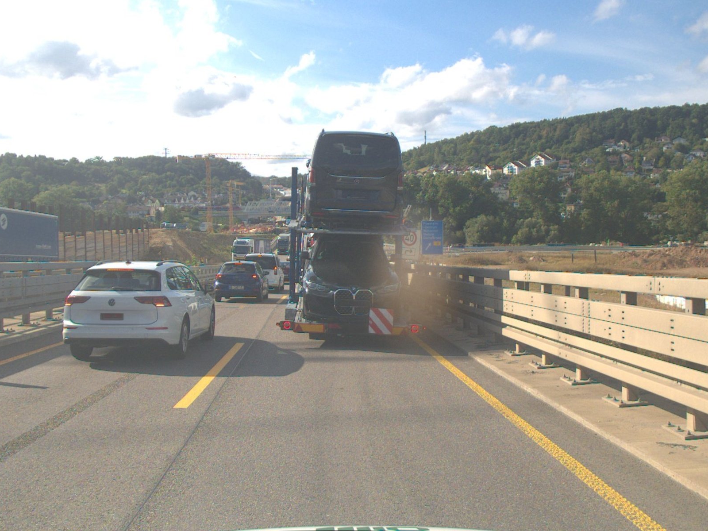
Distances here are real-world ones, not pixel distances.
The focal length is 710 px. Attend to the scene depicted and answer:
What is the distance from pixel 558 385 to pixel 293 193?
8591 mm

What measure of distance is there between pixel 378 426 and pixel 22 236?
123 ft

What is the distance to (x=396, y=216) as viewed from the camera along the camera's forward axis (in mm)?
13169

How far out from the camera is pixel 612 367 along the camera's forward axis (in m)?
7.68

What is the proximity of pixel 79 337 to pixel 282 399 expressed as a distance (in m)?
3.60

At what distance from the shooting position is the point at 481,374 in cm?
991

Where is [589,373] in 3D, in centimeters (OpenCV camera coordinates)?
(290, 127, 892)

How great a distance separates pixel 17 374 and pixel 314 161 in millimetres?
6023

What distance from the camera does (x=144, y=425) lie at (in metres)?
6.66

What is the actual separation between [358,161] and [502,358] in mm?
4315

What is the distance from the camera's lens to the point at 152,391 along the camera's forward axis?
823cm

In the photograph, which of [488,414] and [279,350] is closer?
[488,414]

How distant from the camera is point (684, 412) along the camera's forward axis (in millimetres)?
6924

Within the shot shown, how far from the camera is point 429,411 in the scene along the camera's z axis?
750 centimetres

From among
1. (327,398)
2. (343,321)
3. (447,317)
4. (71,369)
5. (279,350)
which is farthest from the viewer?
(447,317)

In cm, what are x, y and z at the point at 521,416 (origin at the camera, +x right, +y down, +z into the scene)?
(171, 147, 736)

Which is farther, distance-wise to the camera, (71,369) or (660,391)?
(71,369)

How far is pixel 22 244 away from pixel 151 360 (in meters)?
32.3

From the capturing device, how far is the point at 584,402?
772 centimetres

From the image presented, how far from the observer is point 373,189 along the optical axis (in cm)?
1306

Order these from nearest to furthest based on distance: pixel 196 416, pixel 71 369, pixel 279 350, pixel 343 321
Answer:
pixel 196 416, pixel 71 369, pixel 279 350, pixel 343 321

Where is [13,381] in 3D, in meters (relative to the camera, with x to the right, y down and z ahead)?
(-4.33, 1.40, 8.99)

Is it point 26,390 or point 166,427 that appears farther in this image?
point 26,390
